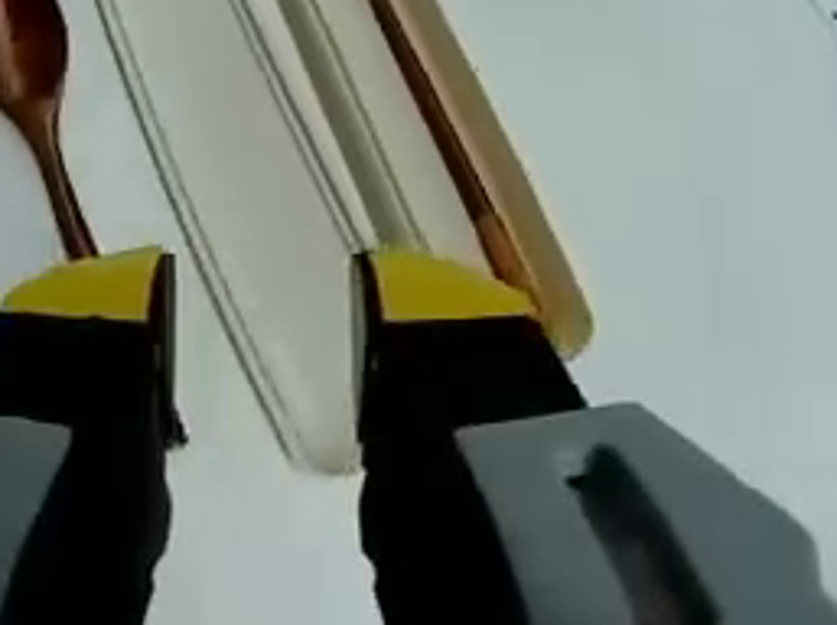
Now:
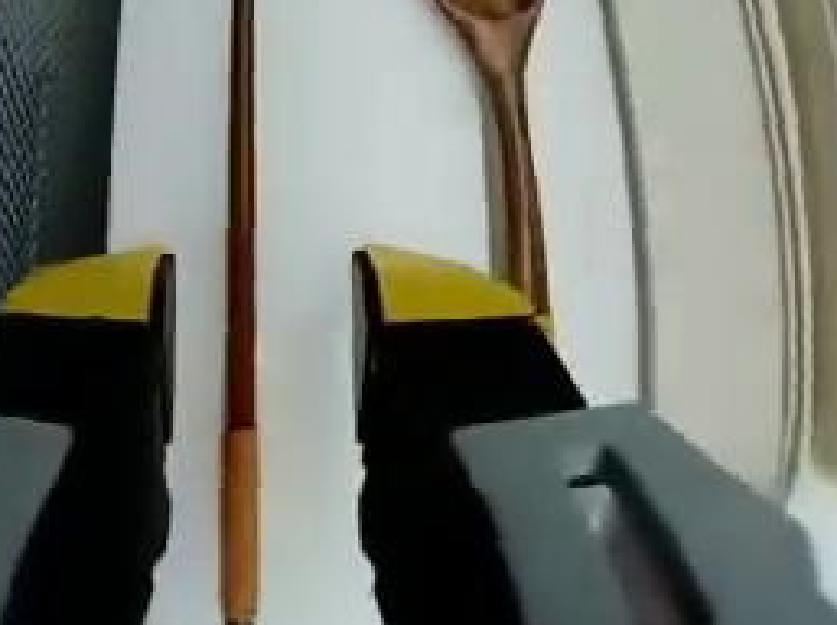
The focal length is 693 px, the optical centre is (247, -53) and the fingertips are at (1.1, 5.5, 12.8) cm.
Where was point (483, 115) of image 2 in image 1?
[35, 171]
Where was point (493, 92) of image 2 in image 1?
[37, 155]
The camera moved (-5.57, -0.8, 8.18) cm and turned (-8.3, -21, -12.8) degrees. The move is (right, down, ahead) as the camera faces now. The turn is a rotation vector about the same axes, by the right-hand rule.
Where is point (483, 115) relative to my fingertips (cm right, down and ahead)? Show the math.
In image 1: (35, 171)
Lens distortion: too large to triangulate
Estimated depth ≈ 16.0 cm
Right of the camera ≈ 5.8 cm
Down from the camera ≈ 4.1 cm
Offset = (right, down, depth) − fingertips = (5.8, 4.1, 16.0) − (1.1, 5.5, 12.8) = (4.7, -1.4, 3.2) cm
Between the fingers? no
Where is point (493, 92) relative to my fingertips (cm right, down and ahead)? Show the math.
In image 1: (37, 155)
Lens distortion: too large to triangulate
Estimated depth ≈ 16.0 cm
Right of the camera ≈ 6.0 cm
Down from the camera ≈ 3.6 cm
Offset = (right, down, depth) − fingertips = (6.0, 3.6, 16.0) − (1.1, 5.5, 12.8) = (4.9, -1.9, 3.2) cm
Between the fingers? no
